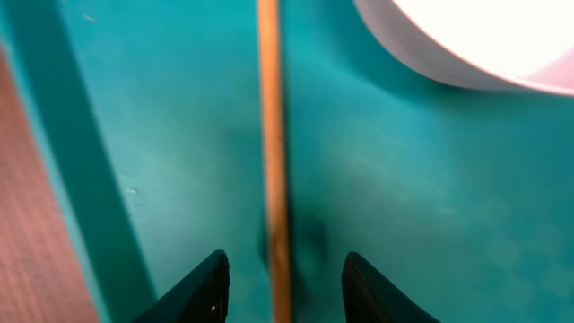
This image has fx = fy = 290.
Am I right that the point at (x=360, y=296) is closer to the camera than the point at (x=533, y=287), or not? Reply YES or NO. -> YES
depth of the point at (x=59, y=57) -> 0.113 m
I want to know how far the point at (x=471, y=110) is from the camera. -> 0.115 m
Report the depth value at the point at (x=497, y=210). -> 0.117 m
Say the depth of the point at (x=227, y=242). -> 0.120 m
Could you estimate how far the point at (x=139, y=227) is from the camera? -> 0.120 m
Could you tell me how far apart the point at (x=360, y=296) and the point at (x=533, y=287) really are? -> 0.096 m
